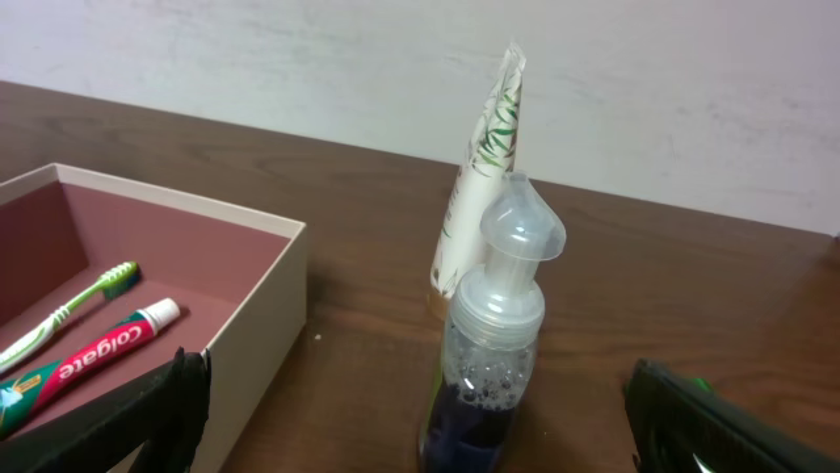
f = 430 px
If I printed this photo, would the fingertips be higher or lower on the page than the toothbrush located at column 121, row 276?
lower
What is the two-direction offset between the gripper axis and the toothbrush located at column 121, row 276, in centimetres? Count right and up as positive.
[-21.4, -8.3]
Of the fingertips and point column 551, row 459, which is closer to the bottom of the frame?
point column 551, row 459
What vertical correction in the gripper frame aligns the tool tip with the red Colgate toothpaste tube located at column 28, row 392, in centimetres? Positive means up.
-10.2
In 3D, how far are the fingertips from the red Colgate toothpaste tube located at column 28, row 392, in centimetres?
25.6
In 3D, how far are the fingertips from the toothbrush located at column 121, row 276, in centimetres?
29.9
